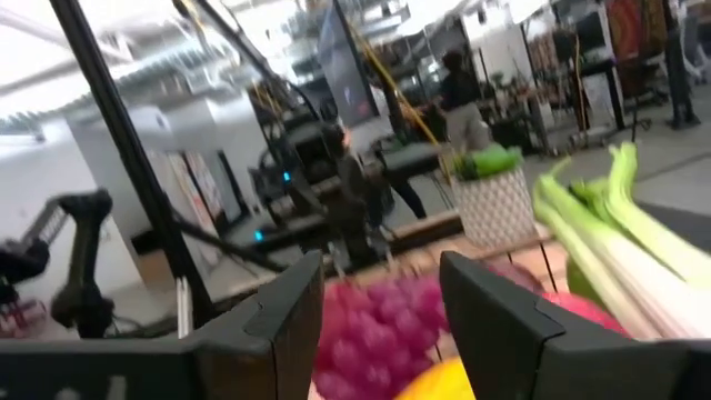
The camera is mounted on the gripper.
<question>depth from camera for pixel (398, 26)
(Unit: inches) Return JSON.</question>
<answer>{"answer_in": 202.7}</answer>
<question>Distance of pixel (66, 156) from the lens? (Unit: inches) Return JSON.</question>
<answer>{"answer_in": 178.9}</answer>
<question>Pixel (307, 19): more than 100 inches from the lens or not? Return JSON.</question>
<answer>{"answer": true}</answer>
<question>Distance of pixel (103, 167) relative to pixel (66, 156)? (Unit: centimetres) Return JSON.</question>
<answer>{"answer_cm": 41.8}</answer>
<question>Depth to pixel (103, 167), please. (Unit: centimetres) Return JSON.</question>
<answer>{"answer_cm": 475.4}</answer>
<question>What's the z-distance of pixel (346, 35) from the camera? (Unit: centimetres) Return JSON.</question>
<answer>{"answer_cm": 102.3}</answer>
